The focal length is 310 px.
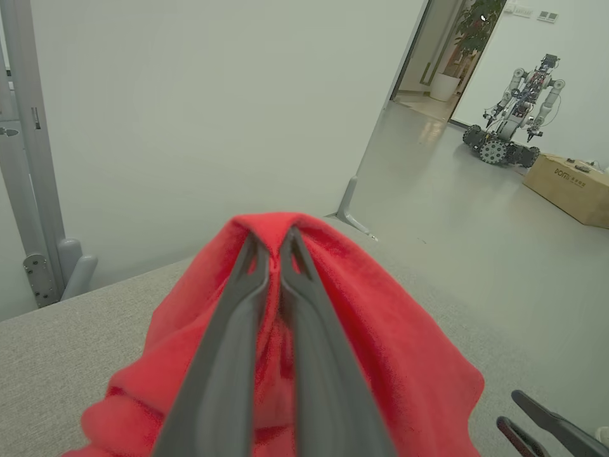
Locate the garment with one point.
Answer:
[398, 356]

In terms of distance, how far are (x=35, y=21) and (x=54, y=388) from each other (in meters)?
0.458

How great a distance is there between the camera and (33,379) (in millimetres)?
254

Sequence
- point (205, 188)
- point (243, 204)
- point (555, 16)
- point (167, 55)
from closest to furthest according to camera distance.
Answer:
point (167, 55) < point (205, 188) < point (243, 204) < point (555, 16)

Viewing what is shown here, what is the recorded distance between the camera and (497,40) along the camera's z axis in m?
3.304

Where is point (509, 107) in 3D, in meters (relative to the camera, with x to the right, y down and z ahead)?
(1.840, -1.097, 2.941)

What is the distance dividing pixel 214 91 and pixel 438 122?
11.993ft

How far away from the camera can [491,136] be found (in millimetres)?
2847

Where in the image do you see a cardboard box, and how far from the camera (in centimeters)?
(582, 190), 223.9 centimeters

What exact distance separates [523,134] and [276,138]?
120.91 inches

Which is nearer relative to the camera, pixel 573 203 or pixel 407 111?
pixel 573 203

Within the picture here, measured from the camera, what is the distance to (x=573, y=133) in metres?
2.909

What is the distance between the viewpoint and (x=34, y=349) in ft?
0.911

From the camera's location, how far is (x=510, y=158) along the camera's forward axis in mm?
2866

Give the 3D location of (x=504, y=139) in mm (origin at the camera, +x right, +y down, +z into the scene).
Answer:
(1714, -770, 2829)

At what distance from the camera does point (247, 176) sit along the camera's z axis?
80.2cm

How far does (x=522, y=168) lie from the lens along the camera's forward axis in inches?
113.48

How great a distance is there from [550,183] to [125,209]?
2836 mm

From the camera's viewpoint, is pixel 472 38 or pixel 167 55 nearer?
pixel 167 55
